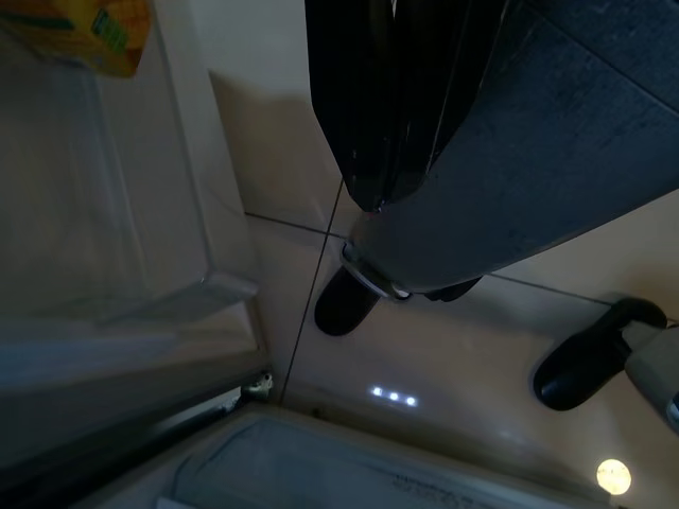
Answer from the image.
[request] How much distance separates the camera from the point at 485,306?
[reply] 59.9 centimetres
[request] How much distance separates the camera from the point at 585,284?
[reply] 58.7 centimetres
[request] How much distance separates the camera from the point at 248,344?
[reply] 57.5 centimetres
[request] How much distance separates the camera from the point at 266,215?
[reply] 64.4 centimetres
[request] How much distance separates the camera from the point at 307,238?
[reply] 63.7 centimetres
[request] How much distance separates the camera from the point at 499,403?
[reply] 59.5 centimetres
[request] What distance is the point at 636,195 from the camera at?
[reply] 10.3 centimetres
